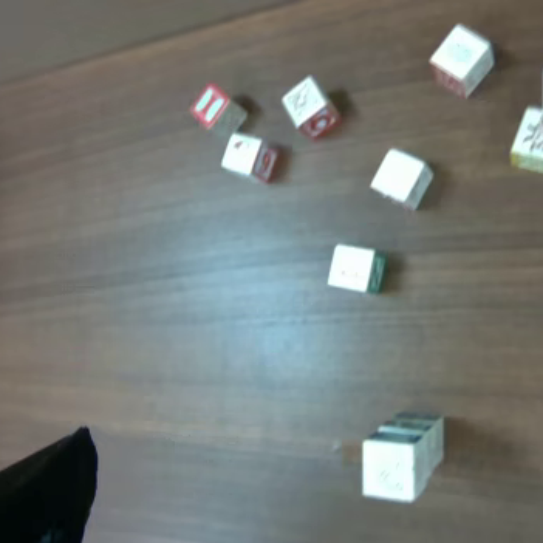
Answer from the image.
the top cube located at <463, 54> - width:
3.9cm
Euclidean distance the top cube located at <463, 54> to the red-marked cube located at <220, 115>:
20.0cm
width (the red-marked cube located at <220, 115>):
4.0cm
